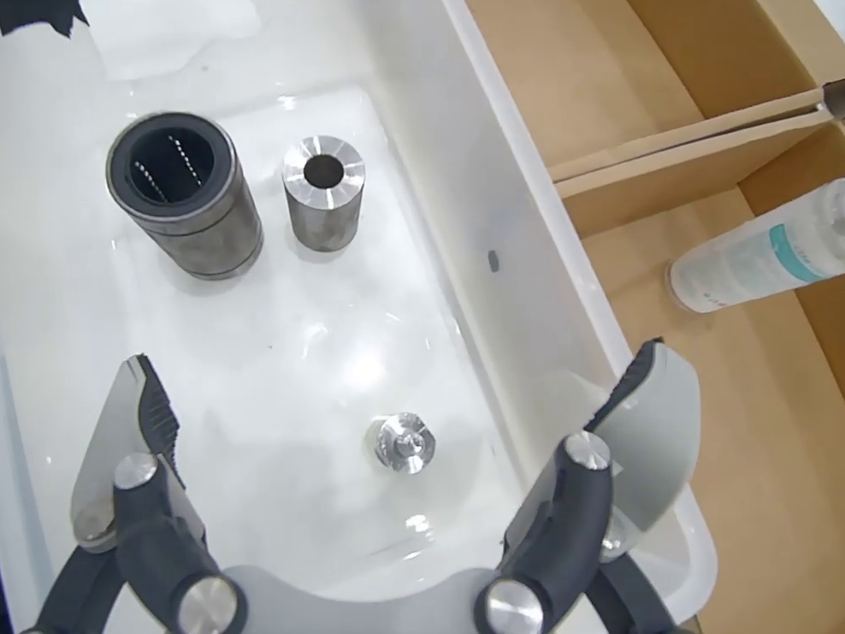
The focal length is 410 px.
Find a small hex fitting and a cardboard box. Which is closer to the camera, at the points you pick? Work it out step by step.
Small hex fitting: at (404, 442), depth ≈ 20.3 cm
Cardboard box: at (788, 424), depth ≈ 23.4 cm
Compare the depths: 20.3 < 23.4
Closer: small hex fitting
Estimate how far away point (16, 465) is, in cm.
11.2
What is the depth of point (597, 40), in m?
0.28
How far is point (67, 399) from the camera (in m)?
0.19
